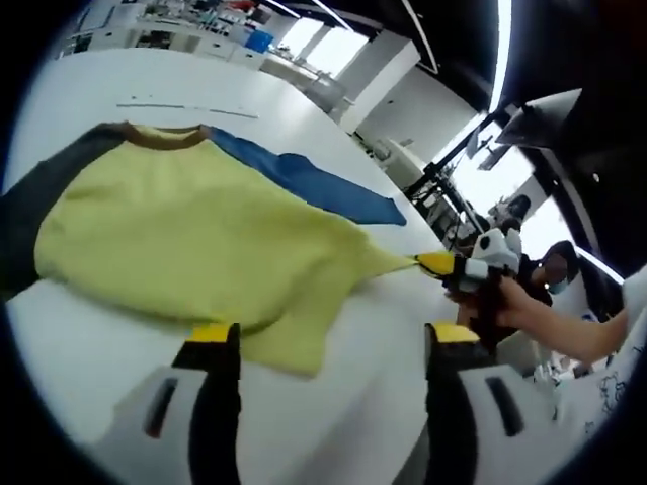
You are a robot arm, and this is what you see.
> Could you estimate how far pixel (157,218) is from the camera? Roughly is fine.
14 centimetres.
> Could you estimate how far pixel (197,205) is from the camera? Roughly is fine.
17 centimetres.
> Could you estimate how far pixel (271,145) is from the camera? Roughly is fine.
33 centimetres.
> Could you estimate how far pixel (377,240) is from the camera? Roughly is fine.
34 centimetres.
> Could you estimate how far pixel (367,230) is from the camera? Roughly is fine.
35 centimetres.
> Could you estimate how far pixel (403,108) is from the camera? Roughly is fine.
390 centimetres.
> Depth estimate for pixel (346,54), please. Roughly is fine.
366 centimetres.
